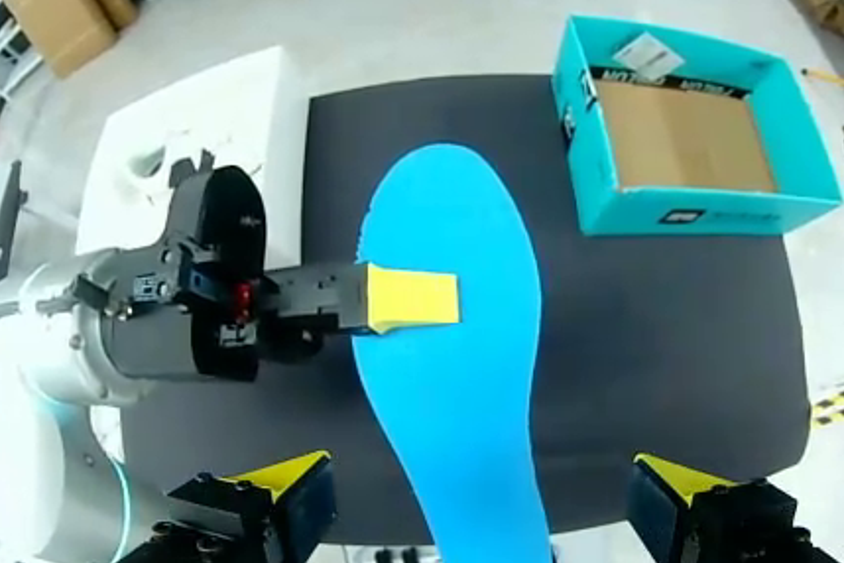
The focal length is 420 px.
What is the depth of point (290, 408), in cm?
53.0
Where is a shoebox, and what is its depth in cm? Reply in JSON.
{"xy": [691, 125], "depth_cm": 59.9}
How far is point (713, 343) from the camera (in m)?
0.557
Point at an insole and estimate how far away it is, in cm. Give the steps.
Location: (455, 382)
Edges: (362, 389), (531, 382)
Apparent span = sqrt((531 - 362)**2 + (389 - 382)**2) = 169 px
True span ~ 7.6 cm
Distance from the camera = focal length * true span / apparent span = 420 * 7.6 / 169 = 18.9 cm
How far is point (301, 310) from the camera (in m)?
0.165
